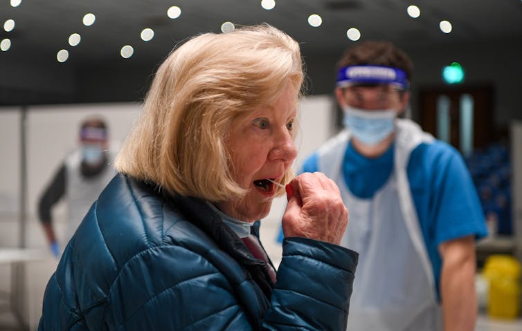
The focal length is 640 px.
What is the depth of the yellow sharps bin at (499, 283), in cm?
325.8
